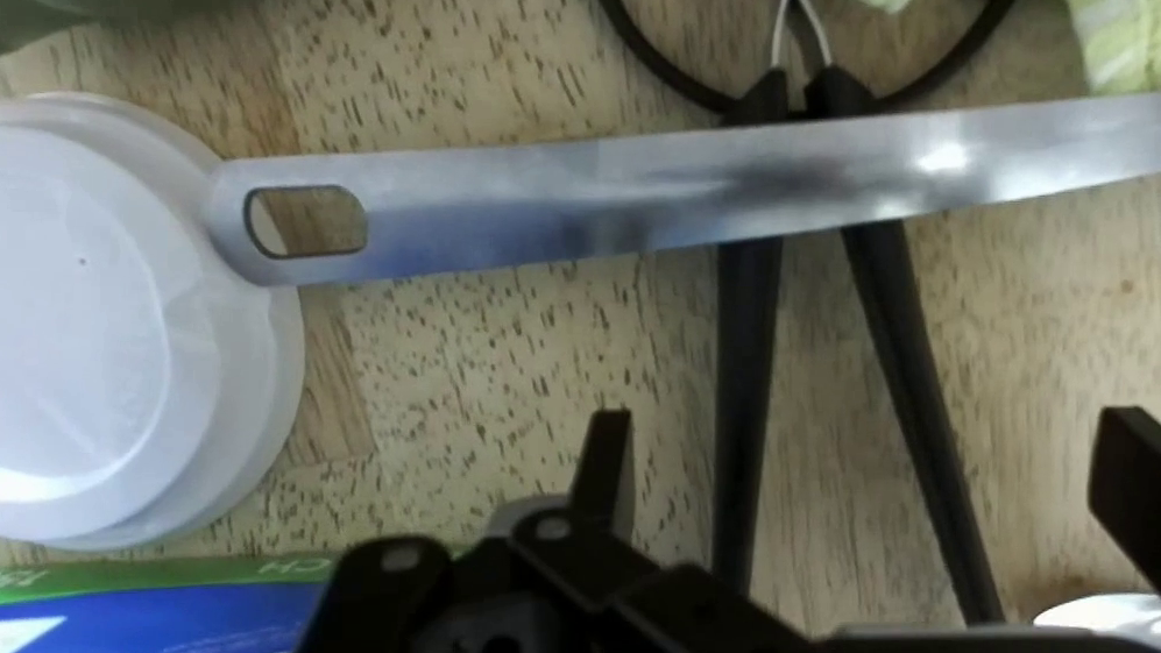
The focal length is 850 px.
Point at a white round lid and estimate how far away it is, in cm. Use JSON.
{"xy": [83, 325], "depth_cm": 15.6}
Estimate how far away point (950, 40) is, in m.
0.174
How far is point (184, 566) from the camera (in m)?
0.183
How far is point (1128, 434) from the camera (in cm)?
14.5
